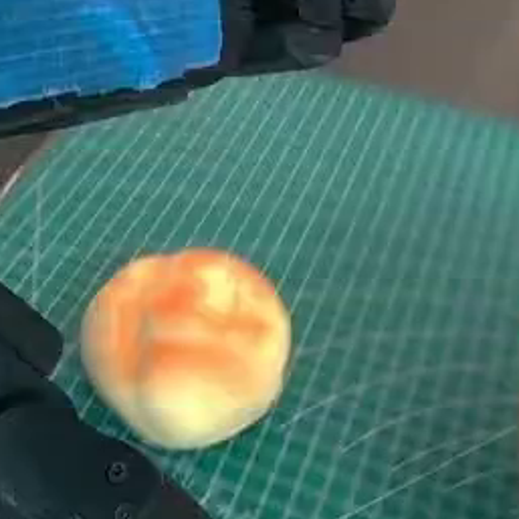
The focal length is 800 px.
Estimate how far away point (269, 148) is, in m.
0.431
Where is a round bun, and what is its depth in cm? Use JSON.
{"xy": [188, 330], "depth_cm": 28.3}
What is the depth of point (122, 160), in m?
0.419
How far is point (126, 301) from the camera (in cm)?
29.8
